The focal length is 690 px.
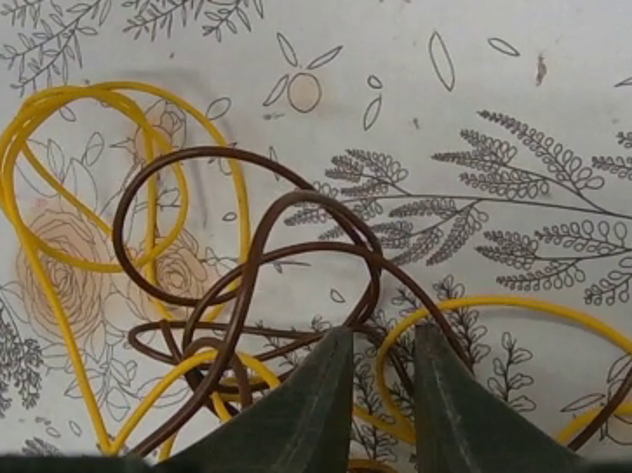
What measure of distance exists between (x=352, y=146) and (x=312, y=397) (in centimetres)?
7.3

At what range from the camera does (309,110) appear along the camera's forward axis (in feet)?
0.54

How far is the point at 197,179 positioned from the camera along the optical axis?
182mm

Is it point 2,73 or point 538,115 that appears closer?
point 538,115

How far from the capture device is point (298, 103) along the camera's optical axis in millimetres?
164

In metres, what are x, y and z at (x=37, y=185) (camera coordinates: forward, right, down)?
(0.214, -0.083, -0.015)

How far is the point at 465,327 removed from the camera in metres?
0.15

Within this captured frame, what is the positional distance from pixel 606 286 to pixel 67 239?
0.500ft

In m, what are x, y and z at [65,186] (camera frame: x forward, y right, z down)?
(0.208, -0.072, -0.014)

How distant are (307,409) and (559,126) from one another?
0.255 ft

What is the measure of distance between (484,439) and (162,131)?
0.13 meters

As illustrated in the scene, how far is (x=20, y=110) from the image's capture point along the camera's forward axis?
0.20 metres

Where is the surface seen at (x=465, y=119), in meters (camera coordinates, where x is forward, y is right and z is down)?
(0.143, 0.032, -0.025)

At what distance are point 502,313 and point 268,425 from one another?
0.07m

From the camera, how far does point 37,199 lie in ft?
0.70

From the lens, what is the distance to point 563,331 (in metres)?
0.14

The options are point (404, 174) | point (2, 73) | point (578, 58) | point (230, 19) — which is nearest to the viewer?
point (578, 58)

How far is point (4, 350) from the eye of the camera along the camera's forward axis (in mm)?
228

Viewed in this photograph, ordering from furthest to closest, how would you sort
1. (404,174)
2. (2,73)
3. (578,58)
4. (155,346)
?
(2,73), (155,346), (404,174), (578,58)

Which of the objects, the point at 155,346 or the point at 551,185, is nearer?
the point at 551,185

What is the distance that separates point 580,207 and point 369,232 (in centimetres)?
4.7

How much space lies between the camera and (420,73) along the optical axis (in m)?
0.15

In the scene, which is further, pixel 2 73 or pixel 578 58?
pixel 2 73
